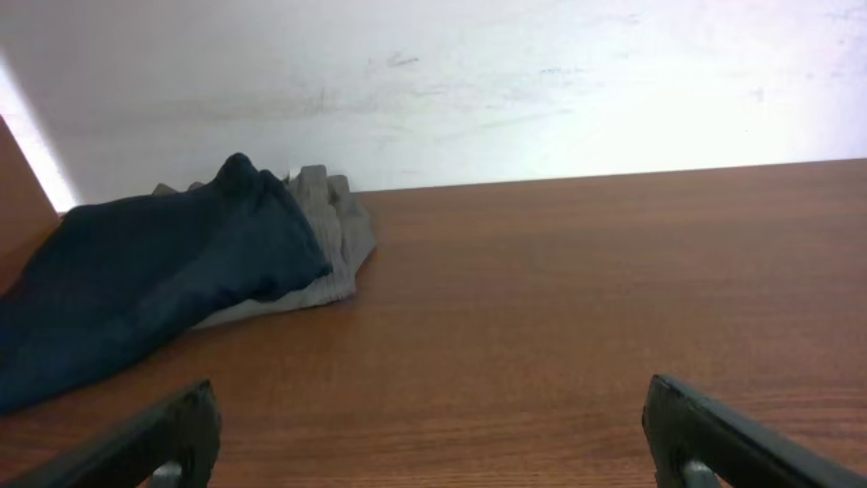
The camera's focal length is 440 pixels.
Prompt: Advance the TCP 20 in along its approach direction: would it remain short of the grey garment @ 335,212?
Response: No.

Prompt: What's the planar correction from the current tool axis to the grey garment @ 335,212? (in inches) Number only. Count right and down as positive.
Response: [-4.6, 4.6]

